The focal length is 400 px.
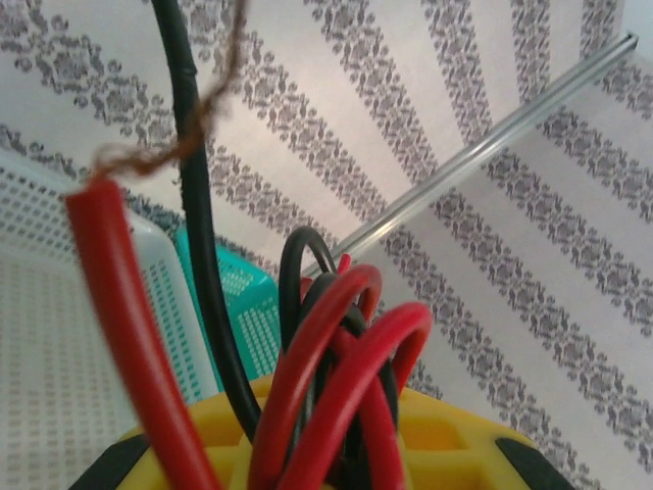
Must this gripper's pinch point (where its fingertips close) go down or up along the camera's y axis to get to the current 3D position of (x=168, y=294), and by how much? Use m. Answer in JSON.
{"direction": "down", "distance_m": 0.028}

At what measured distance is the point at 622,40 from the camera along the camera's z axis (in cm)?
77.8

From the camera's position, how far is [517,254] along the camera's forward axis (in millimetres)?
774

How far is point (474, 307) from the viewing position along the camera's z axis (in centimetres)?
78.2

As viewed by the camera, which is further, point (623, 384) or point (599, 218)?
point (599, 218)

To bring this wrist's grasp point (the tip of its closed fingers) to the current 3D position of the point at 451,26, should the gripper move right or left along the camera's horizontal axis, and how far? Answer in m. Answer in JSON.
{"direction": "right", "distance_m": 0.196}

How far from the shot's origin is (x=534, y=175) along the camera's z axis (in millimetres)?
802

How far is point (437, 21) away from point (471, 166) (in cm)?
35.3

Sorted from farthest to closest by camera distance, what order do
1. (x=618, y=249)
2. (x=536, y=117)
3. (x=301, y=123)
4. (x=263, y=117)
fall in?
1. (x=536, y=117)
2. (x=618, y=249)
3. (x=301, y=123)
4. (x=263, y=117)

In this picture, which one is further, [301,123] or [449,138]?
[449,138]

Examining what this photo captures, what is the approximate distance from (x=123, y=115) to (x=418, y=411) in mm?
510

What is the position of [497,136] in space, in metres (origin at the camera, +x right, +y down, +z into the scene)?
(0.371, -0.234, 0.834)

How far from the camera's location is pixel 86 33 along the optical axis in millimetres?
395

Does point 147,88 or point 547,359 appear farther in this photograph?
point 547,359

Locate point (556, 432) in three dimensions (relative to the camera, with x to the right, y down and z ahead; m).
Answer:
(0.397, 0.308, 0.665)

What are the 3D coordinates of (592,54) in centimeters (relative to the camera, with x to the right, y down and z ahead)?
(54.7, -38.8, 79.6)

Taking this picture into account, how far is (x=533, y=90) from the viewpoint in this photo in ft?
2.636

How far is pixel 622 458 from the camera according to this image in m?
0.618

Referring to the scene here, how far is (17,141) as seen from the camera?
0.441m

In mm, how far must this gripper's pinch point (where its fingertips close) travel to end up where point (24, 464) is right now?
374

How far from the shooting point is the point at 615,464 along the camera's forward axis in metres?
0.620

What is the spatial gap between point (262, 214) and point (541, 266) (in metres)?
0.528

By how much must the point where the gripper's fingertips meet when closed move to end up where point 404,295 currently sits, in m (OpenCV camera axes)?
(0.179, 0.066, 0.760)

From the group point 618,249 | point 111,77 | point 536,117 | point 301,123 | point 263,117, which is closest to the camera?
point 111,77

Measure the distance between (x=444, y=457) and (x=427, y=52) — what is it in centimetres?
66.2

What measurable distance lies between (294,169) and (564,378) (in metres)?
0.583

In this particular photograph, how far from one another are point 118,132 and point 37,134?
0.275 feet
